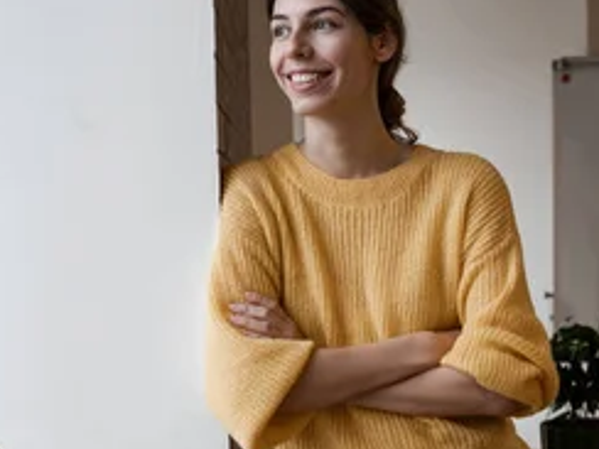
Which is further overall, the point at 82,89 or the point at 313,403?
the point at 82,89

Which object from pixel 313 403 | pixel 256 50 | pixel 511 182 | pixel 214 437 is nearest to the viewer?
pixel 313 403

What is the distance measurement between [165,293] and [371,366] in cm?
62

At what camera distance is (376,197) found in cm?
163

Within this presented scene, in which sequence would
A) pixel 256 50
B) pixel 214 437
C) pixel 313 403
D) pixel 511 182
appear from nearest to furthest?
1. pixel 313 403
2. pixel 214 437
3. pixel 256 50
4. pixel 511 182

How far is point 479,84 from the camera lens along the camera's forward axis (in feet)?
15.0

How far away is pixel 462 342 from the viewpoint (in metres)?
1.55

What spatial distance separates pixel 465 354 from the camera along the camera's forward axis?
153 cm

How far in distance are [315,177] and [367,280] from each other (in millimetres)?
168

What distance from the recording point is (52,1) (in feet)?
6.72

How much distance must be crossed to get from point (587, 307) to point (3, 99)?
2.98 metres

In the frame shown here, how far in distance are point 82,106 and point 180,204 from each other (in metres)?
0.24

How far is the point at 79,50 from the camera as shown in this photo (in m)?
2.05

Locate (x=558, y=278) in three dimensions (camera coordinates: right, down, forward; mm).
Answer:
(1033, 214, 4466)

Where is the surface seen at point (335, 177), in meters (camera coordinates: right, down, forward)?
(0.05, -0.07, 1.66)

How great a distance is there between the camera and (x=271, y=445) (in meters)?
1.53

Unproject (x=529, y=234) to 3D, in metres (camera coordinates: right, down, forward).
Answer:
(0.93, 0.04, 4.54)

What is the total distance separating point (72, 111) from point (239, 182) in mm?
497

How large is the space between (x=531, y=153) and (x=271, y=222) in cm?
309

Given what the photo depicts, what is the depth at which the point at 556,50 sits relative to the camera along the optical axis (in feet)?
15.0

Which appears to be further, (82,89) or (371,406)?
(82,89)

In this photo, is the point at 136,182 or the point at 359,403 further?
the point at 136,182

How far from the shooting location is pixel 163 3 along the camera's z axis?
2.05 meters
